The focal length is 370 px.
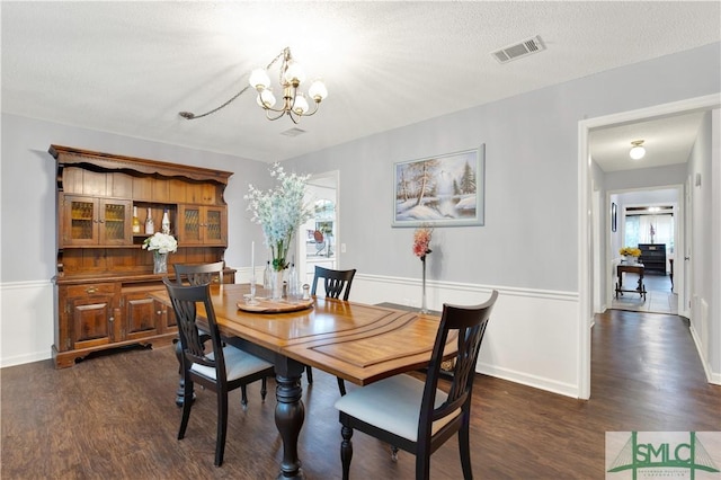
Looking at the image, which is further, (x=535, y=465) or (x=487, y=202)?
(x=487, y=202)

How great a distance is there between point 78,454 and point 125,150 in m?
3.40

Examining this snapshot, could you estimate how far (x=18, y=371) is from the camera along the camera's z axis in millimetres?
3465

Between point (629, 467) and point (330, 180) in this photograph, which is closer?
point (629, 467)

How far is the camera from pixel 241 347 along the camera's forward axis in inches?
80.5

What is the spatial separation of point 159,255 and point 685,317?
24.6 ft

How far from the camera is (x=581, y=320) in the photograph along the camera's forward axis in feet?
9.31

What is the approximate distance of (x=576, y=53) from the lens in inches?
97.3

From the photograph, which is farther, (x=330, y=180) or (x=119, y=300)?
(x=330, y=180)

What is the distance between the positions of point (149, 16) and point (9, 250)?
313 cm

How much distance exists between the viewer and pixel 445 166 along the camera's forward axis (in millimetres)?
3668

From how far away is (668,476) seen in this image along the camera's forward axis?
1922mm

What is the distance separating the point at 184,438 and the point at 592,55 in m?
3.66

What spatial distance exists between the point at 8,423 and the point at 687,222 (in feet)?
26.0

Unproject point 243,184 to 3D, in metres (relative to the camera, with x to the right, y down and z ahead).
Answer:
(-1.75, -0.84, 5.49)

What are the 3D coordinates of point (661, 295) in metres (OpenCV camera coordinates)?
(6.36, 1.18, 7.74)

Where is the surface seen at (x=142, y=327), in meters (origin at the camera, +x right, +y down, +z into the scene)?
(-2.41, 0.96, 4.04)

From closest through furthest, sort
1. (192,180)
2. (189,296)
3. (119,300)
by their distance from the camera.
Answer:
1. (189,296)
2. (119,300)
3. (192,180)

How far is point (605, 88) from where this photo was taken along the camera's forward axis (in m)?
2.73

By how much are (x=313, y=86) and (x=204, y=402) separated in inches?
95.6

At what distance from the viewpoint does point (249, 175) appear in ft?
18.2

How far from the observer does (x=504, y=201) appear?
3.27 m

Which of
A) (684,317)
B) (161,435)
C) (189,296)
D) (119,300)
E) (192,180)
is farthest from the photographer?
(684,317)
